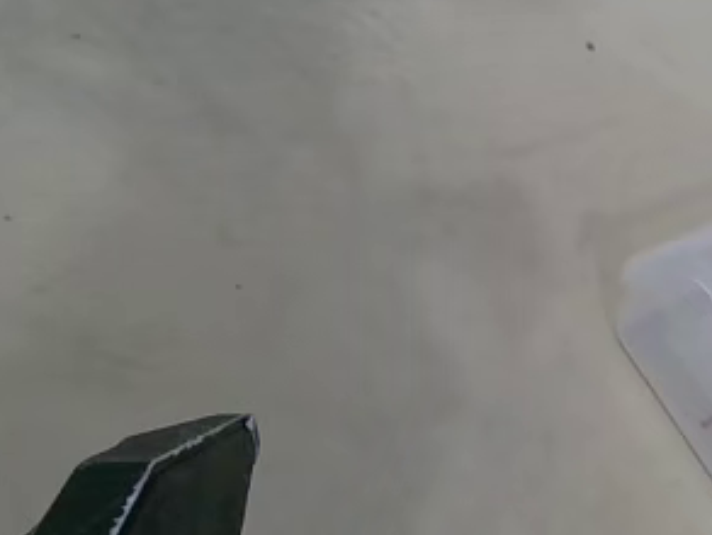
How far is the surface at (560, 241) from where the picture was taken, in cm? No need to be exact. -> 25 centimeters
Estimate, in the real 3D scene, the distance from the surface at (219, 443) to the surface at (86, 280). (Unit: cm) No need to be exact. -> 13 centimeters
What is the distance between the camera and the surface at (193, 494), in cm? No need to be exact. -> 9 centimeters
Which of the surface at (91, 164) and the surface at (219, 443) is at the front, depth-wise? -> the surface at (219, 443)
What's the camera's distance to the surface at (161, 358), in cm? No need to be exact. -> 21 centimeters
